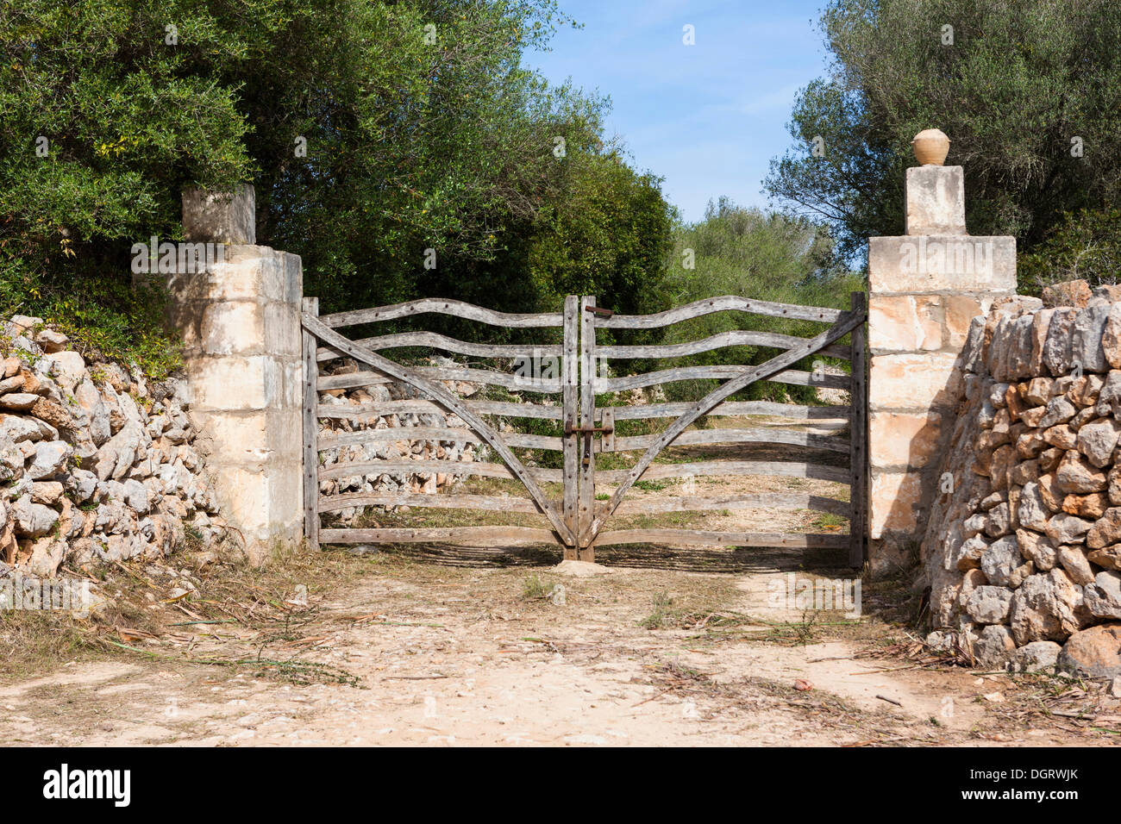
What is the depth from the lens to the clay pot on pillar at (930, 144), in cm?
669.9
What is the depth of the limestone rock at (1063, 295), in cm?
568.8
